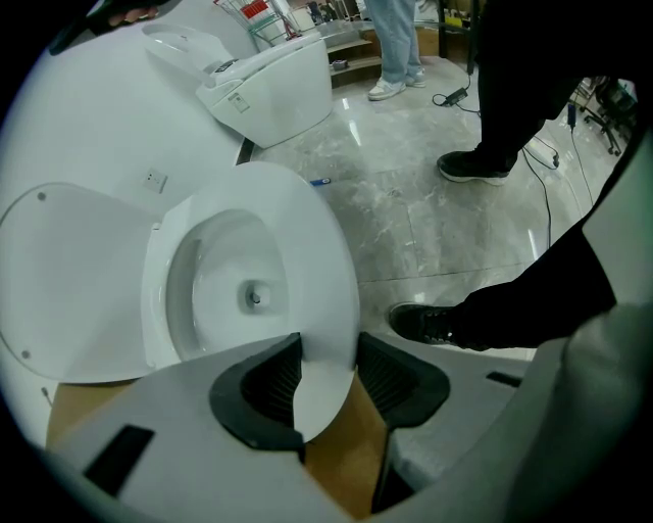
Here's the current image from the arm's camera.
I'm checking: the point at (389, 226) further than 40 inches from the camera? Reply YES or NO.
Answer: NO.
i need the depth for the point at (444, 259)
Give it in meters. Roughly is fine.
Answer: Approx. 0.41 meters.
